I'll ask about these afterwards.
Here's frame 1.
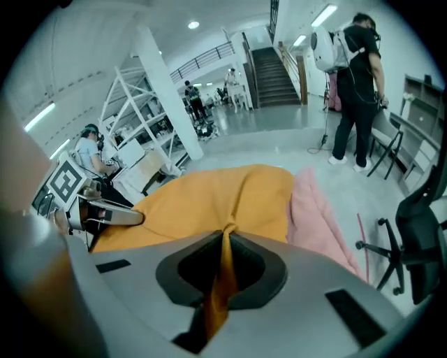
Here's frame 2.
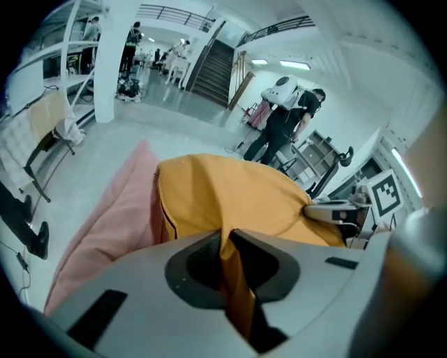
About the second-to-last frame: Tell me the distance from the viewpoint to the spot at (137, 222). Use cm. 16 centimetres
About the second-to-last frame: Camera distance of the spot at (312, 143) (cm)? 118 centimetres
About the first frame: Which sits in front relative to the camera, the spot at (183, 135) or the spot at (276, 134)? the spot at (276, 134)
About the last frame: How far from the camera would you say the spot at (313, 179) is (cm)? 179 centimetres
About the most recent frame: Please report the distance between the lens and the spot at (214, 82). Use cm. 261 centimetres
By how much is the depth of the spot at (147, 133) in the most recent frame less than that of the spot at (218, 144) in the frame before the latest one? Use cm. 67 centimetres
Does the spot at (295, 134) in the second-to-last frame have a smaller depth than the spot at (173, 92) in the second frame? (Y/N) Y
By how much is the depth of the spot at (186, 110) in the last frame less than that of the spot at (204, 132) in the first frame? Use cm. 40 centimetres
